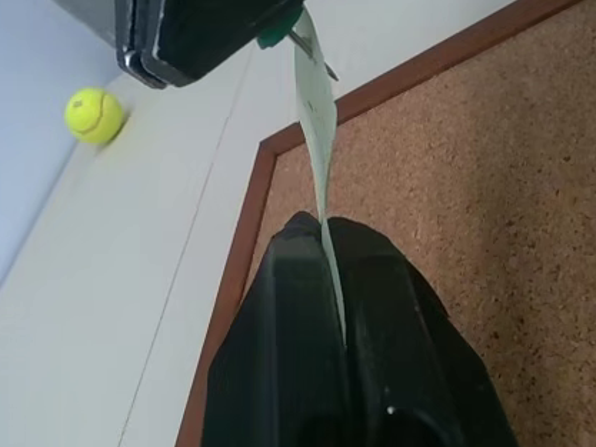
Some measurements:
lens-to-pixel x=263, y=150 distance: 323 mm
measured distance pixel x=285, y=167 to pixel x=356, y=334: 238 mm
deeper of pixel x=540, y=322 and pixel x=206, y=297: pixel x=206, y=297
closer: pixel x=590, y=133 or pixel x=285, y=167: pixel x=590, y=133
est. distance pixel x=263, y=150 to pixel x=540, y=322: 203 mm
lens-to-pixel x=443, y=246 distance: 189 mm
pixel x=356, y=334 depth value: 65 mm
